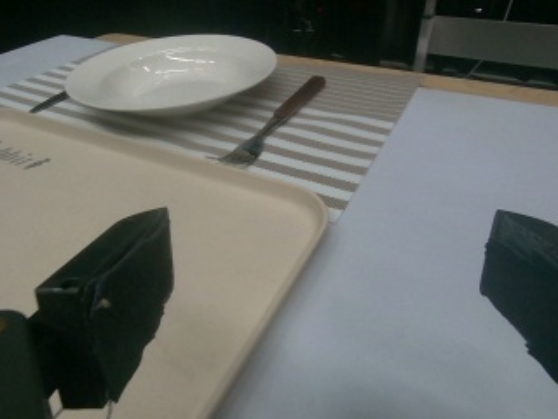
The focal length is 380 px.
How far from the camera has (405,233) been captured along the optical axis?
0.237 meters

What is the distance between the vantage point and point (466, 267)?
21.3 cm

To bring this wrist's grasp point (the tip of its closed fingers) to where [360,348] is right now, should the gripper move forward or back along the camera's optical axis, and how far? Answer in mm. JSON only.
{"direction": "forward", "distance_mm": 68}

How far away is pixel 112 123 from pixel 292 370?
30.7 cm

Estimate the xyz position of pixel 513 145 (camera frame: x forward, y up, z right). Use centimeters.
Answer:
(30.8, 5.3, 19.5)

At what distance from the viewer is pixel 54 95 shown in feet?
1.436

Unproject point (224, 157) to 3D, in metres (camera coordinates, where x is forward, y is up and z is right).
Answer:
(0.312, 0.042, -0.045)

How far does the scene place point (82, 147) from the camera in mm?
335

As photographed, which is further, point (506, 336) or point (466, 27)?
point (466, 27)

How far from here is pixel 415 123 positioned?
13.59 inches

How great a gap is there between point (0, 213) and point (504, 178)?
36.5cm

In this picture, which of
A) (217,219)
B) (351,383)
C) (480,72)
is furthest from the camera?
(480,72)

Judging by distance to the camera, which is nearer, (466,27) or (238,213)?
(238,213)

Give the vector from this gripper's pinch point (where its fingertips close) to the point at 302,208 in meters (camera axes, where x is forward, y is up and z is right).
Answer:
(0.142, 0.007, 0.004)

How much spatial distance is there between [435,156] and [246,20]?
4.735 feet

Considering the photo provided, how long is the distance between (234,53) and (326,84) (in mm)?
114

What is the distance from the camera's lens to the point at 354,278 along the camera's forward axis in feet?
0.697

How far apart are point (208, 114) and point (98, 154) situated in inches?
4.32

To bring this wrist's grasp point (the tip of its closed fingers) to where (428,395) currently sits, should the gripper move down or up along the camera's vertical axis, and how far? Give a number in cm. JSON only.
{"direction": "down", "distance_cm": 7.4}

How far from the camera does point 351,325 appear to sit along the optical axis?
19.0 centimetres

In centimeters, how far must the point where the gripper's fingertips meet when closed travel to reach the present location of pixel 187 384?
10.5

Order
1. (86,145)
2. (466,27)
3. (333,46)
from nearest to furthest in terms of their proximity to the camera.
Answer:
(86,145) < (466,27) < (333,46)

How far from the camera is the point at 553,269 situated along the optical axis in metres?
0.071

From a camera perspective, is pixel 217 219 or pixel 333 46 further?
pixel 333 46

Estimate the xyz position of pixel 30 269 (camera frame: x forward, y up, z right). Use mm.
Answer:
(229, -36, -148)

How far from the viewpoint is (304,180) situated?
0.938 ft

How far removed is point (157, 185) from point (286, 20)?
157.3cm
